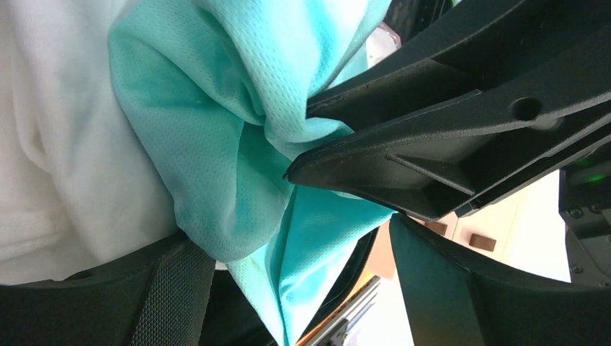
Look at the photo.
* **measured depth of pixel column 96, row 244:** 8.6 cm
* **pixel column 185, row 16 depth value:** 9.1 cm
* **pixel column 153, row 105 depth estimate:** 9.5 cm
